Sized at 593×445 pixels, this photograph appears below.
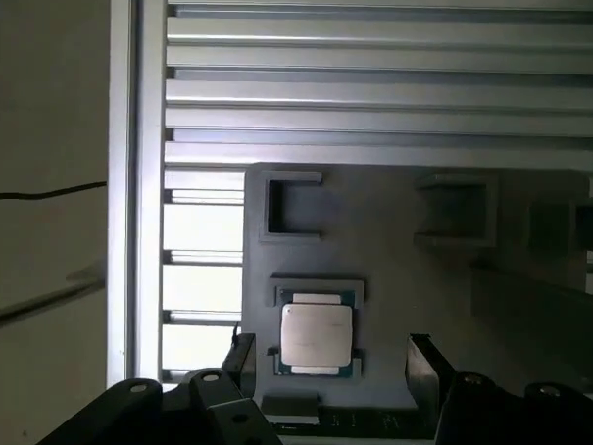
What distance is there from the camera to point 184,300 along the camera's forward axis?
0.25 m

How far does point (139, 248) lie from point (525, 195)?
251 millimetres

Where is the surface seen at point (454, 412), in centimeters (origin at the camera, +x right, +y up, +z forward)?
(3.8, -4.6, 9.2)

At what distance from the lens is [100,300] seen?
1091 mm

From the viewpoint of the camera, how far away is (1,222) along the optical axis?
3.566 ft

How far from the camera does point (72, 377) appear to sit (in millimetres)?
1104

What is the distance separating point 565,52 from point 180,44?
0.25 meters

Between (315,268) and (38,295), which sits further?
(38,295)

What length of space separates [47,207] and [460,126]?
1159mm

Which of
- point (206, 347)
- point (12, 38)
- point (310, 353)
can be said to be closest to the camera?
point (310, 353)

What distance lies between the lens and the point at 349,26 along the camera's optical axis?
0.25m

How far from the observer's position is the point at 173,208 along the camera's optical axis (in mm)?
253

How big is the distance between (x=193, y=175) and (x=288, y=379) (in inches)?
5.68

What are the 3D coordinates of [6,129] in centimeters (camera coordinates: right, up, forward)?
(-80.7, 25.8, 108.0)

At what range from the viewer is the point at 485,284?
0.22 metres

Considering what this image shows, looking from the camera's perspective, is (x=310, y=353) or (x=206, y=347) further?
(x=206, y=347)

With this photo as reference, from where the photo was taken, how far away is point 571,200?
203 millimetres

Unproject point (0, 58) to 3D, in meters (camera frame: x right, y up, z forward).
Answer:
(-0.820, 0.455, 1.080)

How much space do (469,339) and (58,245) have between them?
3.769 feet

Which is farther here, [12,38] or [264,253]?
[12,38]

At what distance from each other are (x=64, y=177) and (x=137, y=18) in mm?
990

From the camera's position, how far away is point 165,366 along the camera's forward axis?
25.6cm

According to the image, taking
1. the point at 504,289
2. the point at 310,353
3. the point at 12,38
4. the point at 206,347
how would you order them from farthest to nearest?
the point at 12,38, the point at 206,347, the point at 310,353, the point at 504,289
